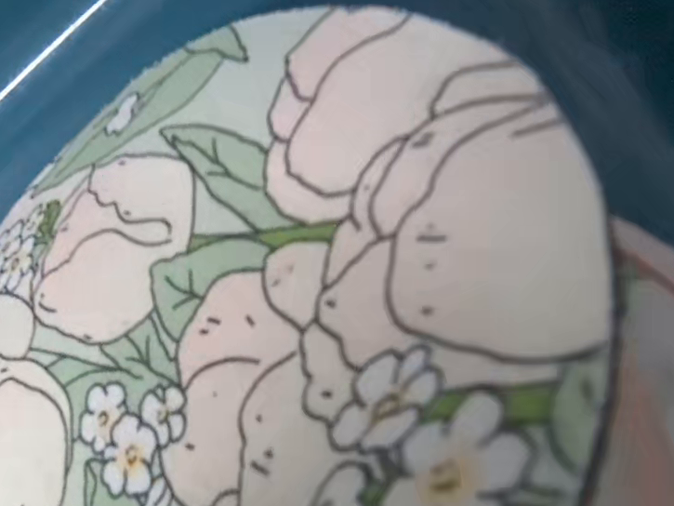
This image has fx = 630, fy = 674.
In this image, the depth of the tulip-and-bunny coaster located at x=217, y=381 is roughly 0.114 m.
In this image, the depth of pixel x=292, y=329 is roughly 0.111 m.
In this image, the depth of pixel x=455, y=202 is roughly 0.103 m.
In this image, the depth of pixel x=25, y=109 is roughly 0.196 m.
